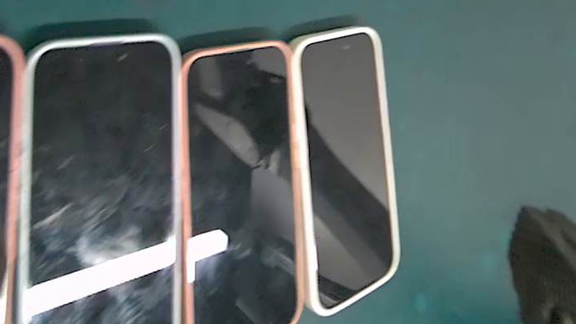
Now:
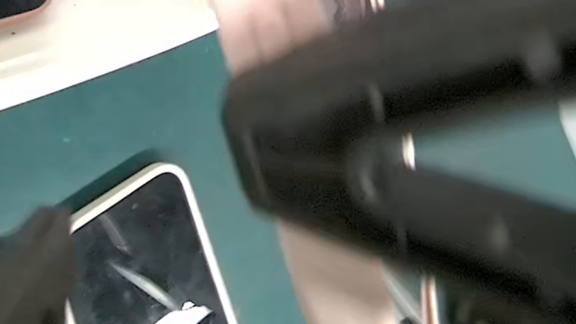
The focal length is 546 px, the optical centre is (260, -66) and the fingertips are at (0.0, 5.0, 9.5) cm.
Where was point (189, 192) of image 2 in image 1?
[378, 52]
